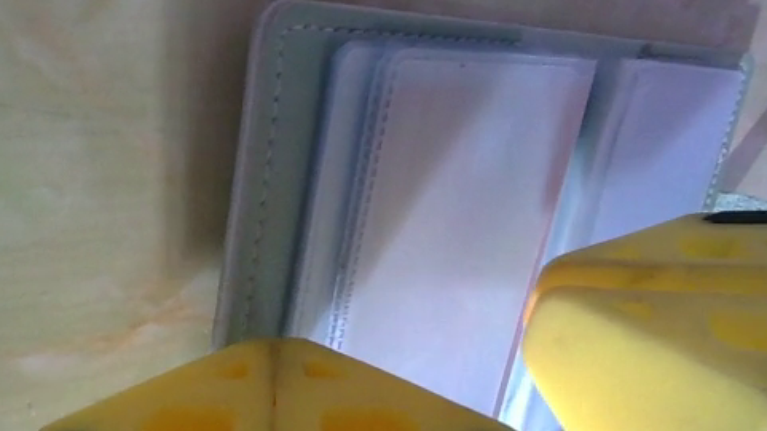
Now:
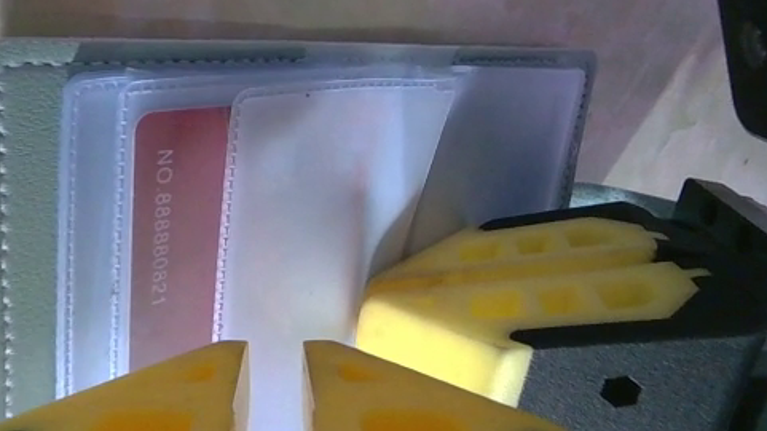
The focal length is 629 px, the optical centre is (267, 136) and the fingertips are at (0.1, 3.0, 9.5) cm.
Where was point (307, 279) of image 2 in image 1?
[497, 269]
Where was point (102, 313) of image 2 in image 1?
[330, 294]
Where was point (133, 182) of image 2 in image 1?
[380, 154]
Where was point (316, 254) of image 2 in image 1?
[507, 245]
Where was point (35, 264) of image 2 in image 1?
[283, 238]
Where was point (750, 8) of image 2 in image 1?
out of view
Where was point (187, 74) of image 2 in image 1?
[432, 47]
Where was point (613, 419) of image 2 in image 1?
out of view
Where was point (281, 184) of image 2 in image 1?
[486, 165]
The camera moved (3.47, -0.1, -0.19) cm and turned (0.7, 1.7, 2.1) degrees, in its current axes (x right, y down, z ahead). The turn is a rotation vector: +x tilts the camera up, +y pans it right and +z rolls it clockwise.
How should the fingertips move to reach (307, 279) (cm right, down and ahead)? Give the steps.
Same point in image 1: (497, 269)
Lens distortion: small
With the camera's turn undone = (497, 269) rotated by (-0.7, -1.7, -2.1) degrees = (481, 267)
Disparity in x = 481 - 307 = 174 px
Pixels from centre = 481 - 267 = 214 px
Depth = (focal length * move right - pixels from centre * move ahead) / disparity = (629 * 3.47 - 214 * (-0.19)) / 174 = (2182.63 - (-40.66)) / 174 = 2223.29 / 174 = 12.8 cm
Right of the camera = (x - centre x) * depth / focal length = (307 - 267) * 12.8 / 629 = 0.8 cm
Down from the camera = (y - centre y) * depth / focal length = (279 - 136) * 12.8 / 629 = 2.9 cm
Offset = (right, down, depth) - fingertips = (0.8, 2.9, 12.8) - (0.1, 3.0, 9.5) = (0.7, -0.1, 3.3) cm
Between the fingers? no
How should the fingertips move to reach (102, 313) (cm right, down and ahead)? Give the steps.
Same point in image 1: (330, 294)
Lens distortion: small
With the camera's turn undone = (330, 294) rotated by (-0.7, -1.7, -2.1) degrees = (317, 300)
Disparity in x = 317 - 102 = 215 px
Pixels from centre = 317 - 267 = 50 px
Depth = (focal length * move right - pixels from centre * move ahead) / disparity = (629 * 3.47 - 50 * (-0.19)) / 215 = (2182.63 - (-9.5)) / 215 = 2192.13 / 215 = 10.2 cm
Right of the camera = (x - centre x) * depth / focal length = (102 - 267) * 10.2 / 629 = -2.7 cm
Down from the camera = (y - centre y) * depth / focal length = (313 - 136) * 10.2 / 629 = 2.9 cm
Offset = (right, down, depth) - fingertips = (-2.7, 2.9, 10.2) - (0.1, 3.0, 9.5) = (-2.8, -0.1, 0.7) cm
Between the fingers? maybe
